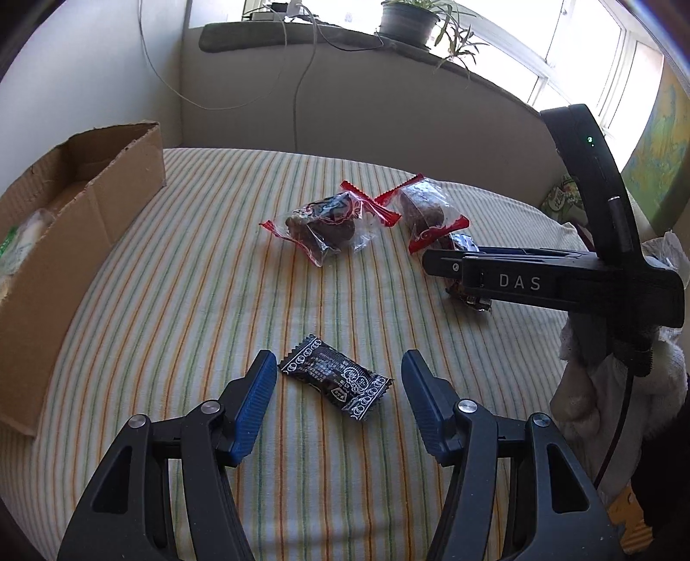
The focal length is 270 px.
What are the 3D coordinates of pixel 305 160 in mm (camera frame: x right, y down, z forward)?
(-37, -137, 264)

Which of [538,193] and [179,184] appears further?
[538,193]

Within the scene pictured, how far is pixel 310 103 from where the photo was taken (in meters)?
0.490

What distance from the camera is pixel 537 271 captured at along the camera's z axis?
0.294 feet

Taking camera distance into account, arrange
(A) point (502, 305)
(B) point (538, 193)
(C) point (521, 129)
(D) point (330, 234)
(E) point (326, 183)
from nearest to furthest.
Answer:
(D) point (330, 234), (A) point (502, 305), (E) point (326, 183), (C) point (521, 129), (B) point (538, 193)

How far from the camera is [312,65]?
420mm

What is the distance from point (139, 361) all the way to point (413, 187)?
234 mm

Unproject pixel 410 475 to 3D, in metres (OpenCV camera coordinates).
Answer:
(0.034, 0.090, 0.101)

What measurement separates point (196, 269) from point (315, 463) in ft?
0.431

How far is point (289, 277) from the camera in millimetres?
164

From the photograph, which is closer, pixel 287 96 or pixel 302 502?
pixel 302 502

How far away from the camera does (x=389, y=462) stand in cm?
10.4

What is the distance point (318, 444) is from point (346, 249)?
0.130 meters

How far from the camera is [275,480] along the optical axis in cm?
9.0

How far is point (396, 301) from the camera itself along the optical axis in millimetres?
170

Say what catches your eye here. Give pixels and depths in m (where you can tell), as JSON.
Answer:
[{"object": "open cardboard box", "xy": [86, 207]}, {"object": "striped bed", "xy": [194, 281], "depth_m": 0.146}, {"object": "small black candy", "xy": [337, 382], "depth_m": 0.117}]

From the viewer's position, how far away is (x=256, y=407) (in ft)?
0.268

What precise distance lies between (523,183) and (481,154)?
22.2cm
